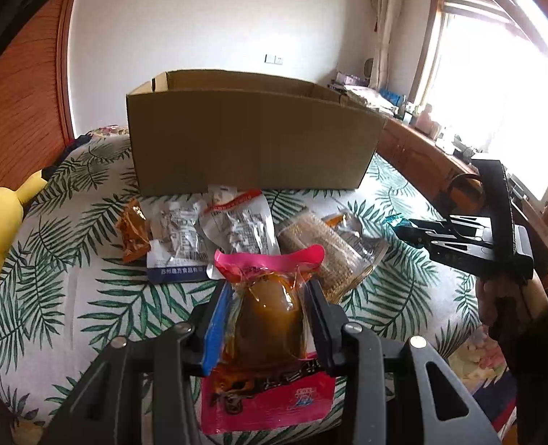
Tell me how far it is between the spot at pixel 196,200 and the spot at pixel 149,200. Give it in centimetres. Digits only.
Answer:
5.7
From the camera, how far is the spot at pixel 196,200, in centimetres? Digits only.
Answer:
23.9
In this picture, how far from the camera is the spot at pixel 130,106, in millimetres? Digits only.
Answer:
150
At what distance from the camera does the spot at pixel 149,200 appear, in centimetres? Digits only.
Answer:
22.4
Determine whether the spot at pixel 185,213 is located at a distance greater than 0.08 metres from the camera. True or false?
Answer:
true
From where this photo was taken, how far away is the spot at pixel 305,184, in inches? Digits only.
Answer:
11.3
